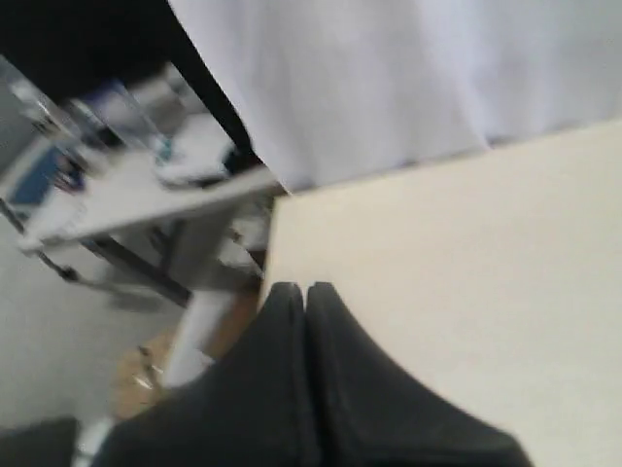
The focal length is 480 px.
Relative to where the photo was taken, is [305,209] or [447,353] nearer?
[447,353]

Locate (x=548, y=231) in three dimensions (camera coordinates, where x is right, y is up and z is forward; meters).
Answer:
(0.239, -0.019, 0.481)

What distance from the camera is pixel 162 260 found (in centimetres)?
190.3

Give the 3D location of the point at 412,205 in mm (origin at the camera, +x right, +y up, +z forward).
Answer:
(123, 7, 569)

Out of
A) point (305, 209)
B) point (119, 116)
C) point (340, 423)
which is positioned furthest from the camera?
point (119, 116)

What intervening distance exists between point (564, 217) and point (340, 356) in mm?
475

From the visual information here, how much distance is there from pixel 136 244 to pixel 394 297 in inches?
67.92

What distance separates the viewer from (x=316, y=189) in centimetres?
63.0

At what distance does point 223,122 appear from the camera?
0.705m

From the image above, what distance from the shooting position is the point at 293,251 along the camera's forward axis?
596 millimetres

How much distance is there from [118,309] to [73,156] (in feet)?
3.046

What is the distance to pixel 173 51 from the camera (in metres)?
0.619

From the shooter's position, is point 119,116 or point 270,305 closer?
point 270,305

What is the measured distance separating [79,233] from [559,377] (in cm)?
96.6

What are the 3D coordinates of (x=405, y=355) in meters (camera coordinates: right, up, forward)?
(0.093, -0.137, 0.459)

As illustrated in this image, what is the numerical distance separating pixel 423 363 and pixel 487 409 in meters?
0.066

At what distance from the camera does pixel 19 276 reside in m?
2.459

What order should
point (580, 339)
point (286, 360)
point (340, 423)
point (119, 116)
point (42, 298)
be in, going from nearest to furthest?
point (340, 423) → point (286, 360) → point (580, 339) → point (119, 116) → point (42, 298)

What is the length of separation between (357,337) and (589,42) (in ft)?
1.561

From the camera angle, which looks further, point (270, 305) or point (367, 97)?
point (367, 97)

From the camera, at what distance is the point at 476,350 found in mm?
438

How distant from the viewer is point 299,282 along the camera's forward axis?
562 millimetres

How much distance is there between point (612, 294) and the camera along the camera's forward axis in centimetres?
42.2
